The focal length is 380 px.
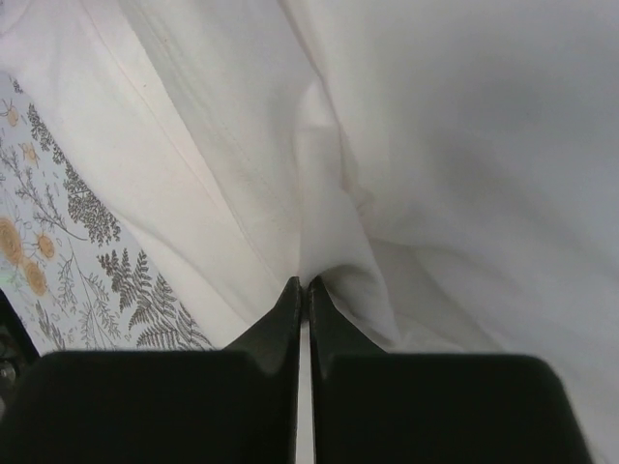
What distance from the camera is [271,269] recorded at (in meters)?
0.167

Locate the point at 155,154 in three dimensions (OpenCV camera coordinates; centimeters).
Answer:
(-8.1, -4.3, 19.9)

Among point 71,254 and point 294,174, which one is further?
point 71,254

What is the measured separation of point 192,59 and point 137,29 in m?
0.042

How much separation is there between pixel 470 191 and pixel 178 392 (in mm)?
123

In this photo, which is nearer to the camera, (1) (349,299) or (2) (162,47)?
(1) (349,299)

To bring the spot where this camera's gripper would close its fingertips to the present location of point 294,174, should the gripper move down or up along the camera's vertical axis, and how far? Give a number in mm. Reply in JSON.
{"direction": "up", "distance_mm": 44}

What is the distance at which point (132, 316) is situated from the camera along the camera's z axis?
246mm

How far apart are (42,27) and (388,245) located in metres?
0.241

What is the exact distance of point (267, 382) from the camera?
0.141 ft

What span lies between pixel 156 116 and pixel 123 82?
0.096ft

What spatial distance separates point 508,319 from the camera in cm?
13.5

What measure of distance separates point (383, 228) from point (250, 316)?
7.9cm

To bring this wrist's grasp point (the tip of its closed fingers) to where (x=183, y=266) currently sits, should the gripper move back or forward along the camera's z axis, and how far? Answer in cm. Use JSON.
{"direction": "forward", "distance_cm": 5.9}

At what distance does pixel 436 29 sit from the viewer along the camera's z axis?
125 mm

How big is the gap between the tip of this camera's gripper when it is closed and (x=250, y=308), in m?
0.045

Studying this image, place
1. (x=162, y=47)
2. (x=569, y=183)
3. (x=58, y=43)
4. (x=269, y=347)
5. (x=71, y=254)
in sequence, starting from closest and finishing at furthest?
(x=269, y=347) < (x=569, y=183) < (x=162, y=47) < (x=58, y=43) < (x=71, y=254)

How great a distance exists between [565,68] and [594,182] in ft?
0.115

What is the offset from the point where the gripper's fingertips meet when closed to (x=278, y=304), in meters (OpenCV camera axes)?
(-0.008, 0.001, -0.036)

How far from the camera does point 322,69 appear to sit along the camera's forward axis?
146 millimetres

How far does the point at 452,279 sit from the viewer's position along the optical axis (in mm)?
141

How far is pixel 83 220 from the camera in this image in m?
0.248

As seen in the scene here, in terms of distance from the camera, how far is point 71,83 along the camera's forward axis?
0.220m

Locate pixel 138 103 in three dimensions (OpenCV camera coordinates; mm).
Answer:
(-90, -70, 199)

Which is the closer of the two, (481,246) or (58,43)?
(481,246)

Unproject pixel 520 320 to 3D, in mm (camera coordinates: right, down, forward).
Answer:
(74, 30, 132)

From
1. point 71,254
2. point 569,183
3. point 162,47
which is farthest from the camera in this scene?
point 71,254
